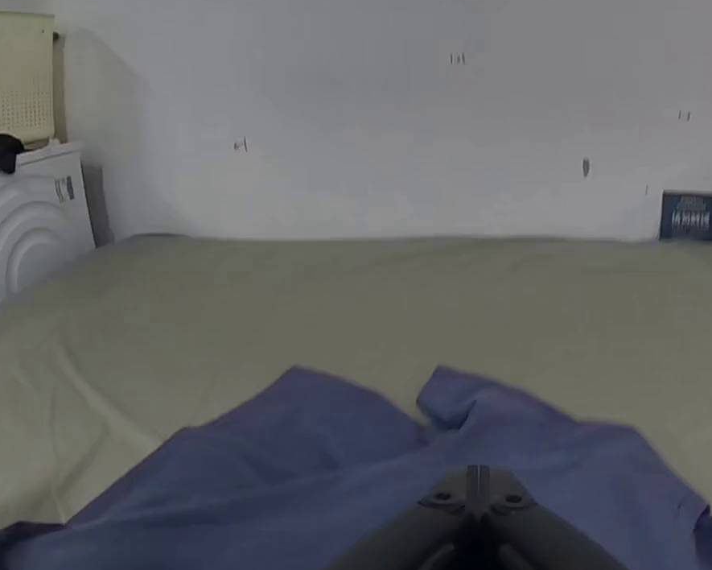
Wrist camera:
What's the camera's distance to the surface at (270, 36)? -> Approx. 1170 millimetres
Give me the range from the camera to the surface at (557, 78). -> Approx. 983 millimetres
Which of the surface at (658, 136) and the surface at (668, 419) is the camera farther from? -> The surface at (658, 136)
Give the depth of the surface at (138, 276) relative to the camera. -> Approx. 1037 millimetres
Report the depth value at the surface at (193, 455). -> Approx. 430 millimetres
Estimate the distance from the camera to the surface at (285, 266). -> Approx. 1010 millimetres
